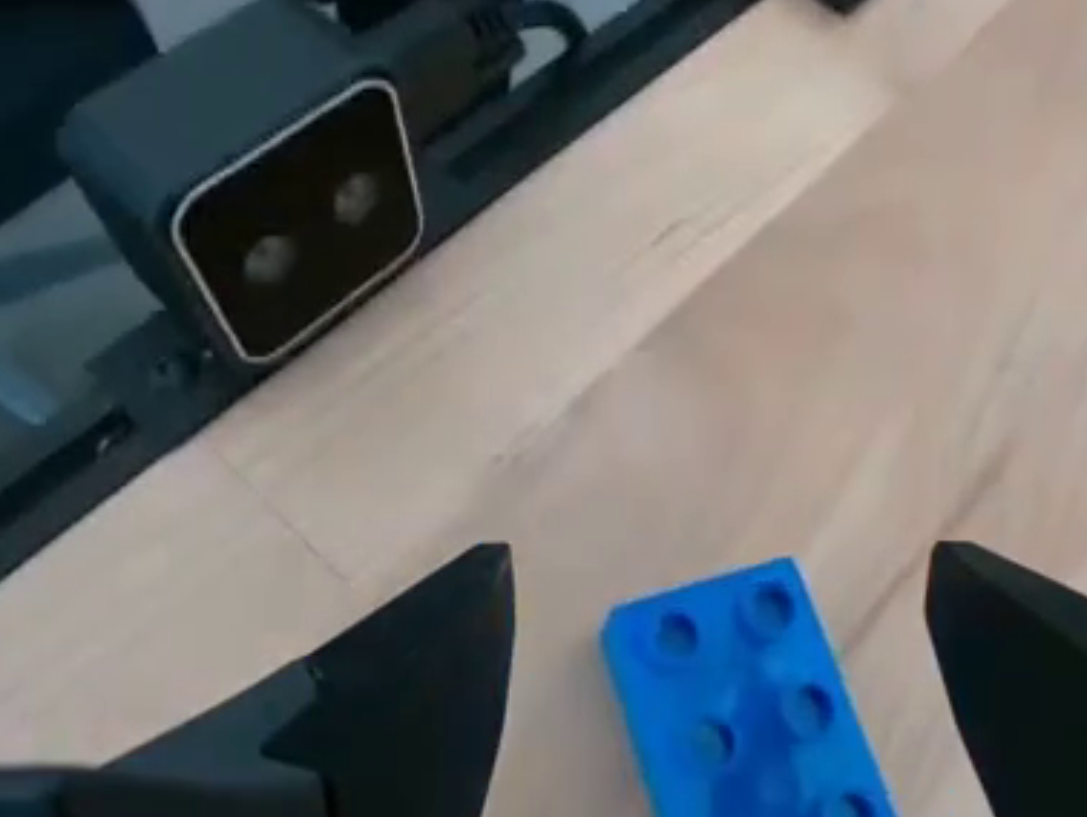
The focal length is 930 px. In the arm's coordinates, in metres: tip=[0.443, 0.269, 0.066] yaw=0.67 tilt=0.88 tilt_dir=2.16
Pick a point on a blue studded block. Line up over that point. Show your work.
Blue studded block: at (769, 749)
Going straight down, the gripper lands at: (681, 657)
Error right in the image ≈ 0.013 m
Error up in the image ≈ -0.013 m
Image right, in the arm's axes = (cos(yaw), sin(yaw)) = (cos(0.67), sin(0.67)) = (0.784, 0.621)
Image up, in the arm's axes = (-sin(yaw), cos(yaw)) = (-0.621, 0.784)
Move = error right * image right + error up * image up = 0.013 * (0.784, 0.621) + (-0.013) * (-0.621, 0.784) = (0.018, -0.002) m
Target = tip + move = (0.443, 0.269) + (0.018, -0.002) = (0.461, 0.267) m
Length of the move = sqrt(0.018^2 + (-0.002)^2) = 0.018 m
Lined up before moving (within 0.02 m)? 0.018 < 0.02, so yes
